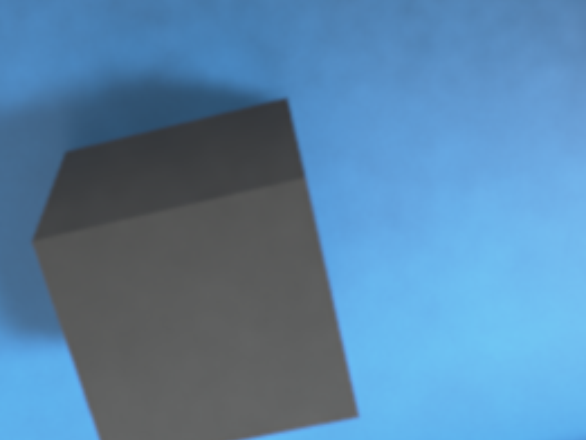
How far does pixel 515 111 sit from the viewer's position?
0.25 meters

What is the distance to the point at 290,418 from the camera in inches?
8.43

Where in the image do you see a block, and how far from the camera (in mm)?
(194, 286), 202 mm

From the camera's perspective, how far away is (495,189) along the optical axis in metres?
0.25

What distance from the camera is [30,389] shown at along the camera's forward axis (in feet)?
0.87
